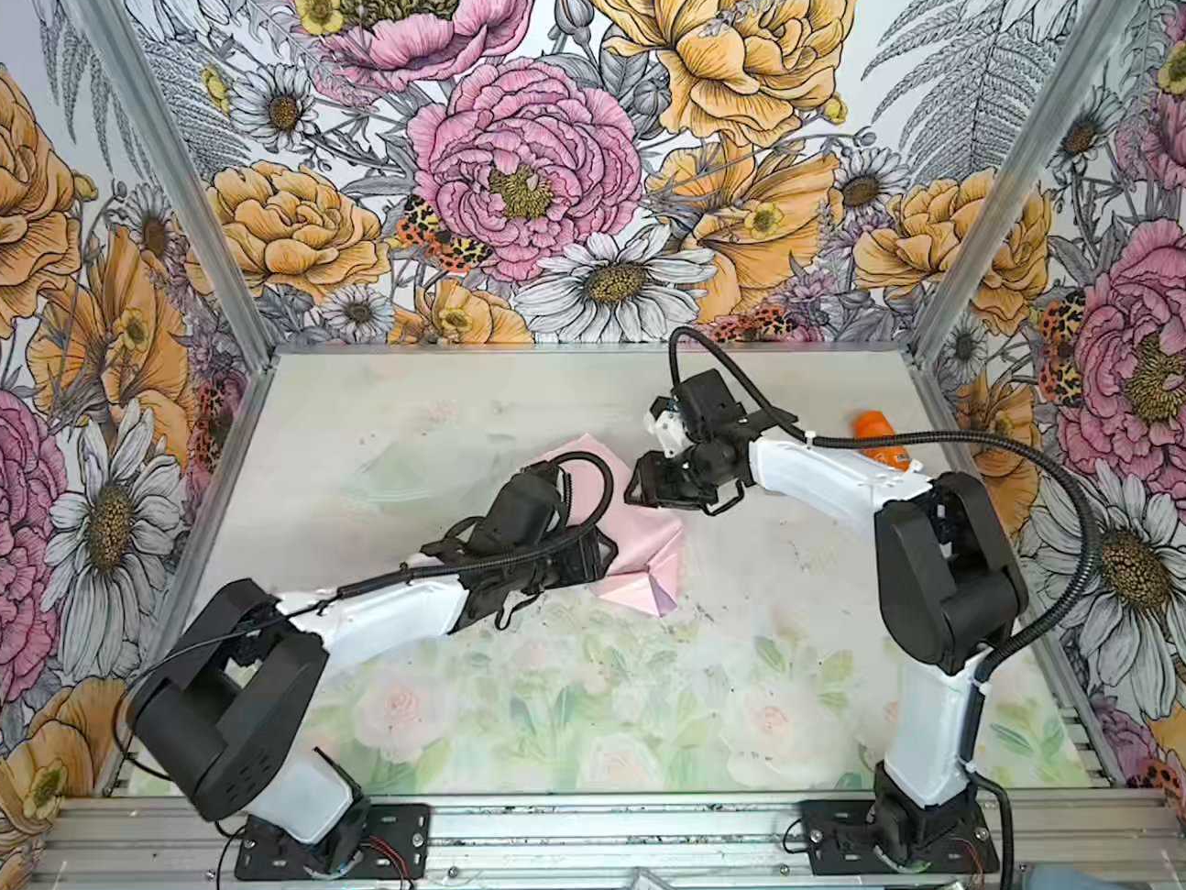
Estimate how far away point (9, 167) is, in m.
0.717
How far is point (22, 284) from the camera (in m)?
0.729
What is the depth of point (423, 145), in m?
0.996
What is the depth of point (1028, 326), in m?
1.016
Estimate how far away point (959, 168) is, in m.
1.036
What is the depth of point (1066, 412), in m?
0.941
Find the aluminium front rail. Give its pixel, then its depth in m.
(482, 845), 0.765 m
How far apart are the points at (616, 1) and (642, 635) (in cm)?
80.2
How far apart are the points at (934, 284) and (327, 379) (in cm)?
106.4
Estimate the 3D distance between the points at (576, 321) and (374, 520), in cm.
49.2
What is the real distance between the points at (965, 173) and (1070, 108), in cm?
14.5
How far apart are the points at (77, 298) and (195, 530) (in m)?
0.402
